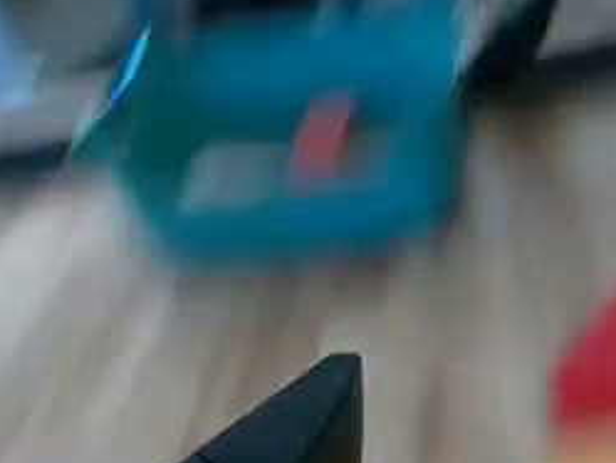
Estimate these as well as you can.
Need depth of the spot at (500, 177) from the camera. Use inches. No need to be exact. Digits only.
18
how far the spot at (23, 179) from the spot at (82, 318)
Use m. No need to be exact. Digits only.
0.21
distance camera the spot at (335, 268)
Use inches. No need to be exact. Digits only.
16
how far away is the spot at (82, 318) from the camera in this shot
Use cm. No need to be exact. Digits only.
44
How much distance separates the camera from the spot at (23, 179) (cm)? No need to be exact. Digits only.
61
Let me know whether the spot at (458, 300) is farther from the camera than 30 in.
no
